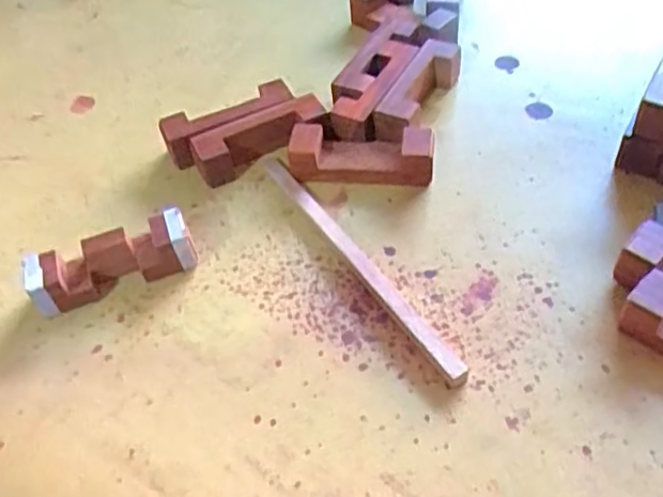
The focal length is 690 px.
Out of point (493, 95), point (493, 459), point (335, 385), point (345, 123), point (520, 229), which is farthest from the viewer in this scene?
point (493, 95)

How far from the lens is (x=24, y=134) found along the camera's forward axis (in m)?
0.440

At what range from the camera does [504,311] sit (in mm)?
314

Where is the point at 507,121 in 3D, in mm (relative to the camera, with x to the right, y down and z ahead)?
(103, -75, 399)

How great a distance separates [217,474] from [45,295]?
0.404 ft

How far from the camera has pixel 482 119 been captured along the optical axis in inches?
16.08

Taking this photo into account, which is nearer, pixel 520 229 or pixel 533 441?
pixel 533 441

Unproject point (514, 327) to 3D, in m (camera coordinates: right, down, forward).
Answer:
(0.083, 0.036, 0.307)

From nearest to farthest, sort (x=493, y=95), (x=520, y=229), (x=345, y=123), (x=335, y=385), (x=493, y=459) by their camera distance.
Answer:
(x=493, y=459) → (x=335, y=385) → (x=520, y=229) → (x=345, y=123) → (x=493, y=95)

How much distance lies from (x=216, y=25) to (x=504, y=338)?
0.308 metres

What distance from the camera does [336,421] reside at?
0.289 meters

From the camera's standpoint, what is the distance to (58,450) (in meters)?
0.292

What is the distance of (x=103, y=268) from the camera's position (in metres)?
0.344

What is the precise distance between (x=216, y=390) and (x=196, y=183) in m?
0.131

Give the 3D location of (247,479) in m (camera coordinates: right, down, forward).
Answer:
(-0.034, 0.093, 0.276)

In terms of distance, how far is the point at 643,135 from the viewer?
1.131 ft

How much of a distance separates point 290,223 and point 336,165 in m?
0.044

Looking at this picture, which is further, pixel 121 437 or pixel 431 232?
pixel 431 232

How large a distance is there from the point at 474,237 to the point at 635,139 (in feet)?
0.326

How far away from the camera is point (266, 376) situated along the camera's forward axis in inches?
12.08

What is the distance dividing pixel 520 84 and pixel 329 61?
130 mm

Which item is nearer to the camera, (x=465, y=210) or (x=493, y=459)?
(x=493, y=459)

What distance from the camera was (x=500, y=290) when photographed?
32.2 cm
